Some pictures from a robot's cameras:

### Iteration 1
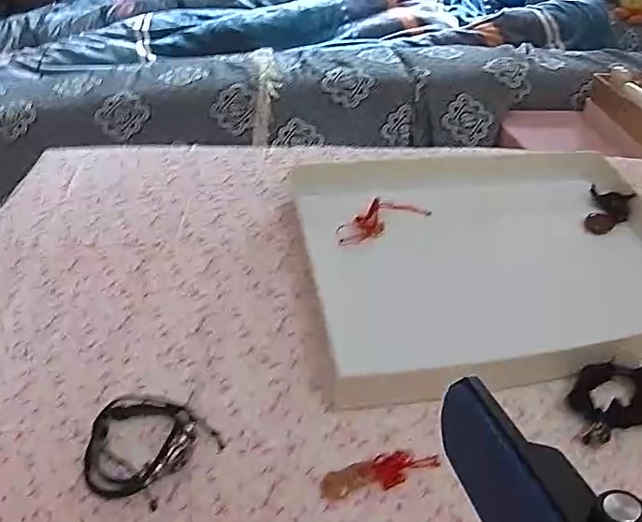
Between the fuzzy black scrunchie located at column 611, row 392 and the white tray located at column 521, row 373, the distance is 7.7cm.
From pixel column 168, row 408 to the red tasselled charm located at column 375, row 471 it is 12.8cm.

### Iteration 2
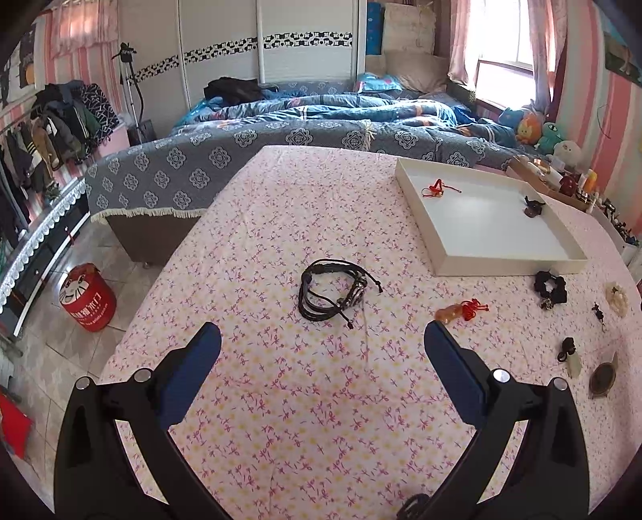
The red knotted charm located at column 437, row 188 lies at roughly 37.6cm from the camera.
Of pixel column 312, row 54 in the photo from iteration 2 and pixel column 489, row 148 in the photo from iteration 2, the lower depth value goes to pixel column 489, row 148 in the photo from iteration 2.
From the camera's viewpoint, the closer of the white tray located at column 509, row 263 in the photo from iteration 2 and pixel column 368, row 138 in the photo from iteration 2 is the white tray located at column 509, row 263 in the photo from iteration 2.
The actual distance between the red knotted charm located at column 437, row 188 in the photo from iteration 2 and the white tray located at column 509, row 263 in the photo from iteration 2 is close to 19.2cm.
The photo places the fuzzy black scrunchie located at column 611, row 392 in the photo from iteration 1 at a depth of 36.0cm.
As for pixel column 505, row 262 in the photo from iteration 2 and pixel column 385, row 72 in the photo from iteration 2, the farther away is pixel column 385, row 72 in the photo from iteration 2.
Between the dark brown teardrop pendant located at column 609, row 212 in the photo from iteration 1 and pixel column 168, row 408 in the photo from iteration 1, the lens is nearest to pixel column 168, row 408 in the photo from iteration 1.
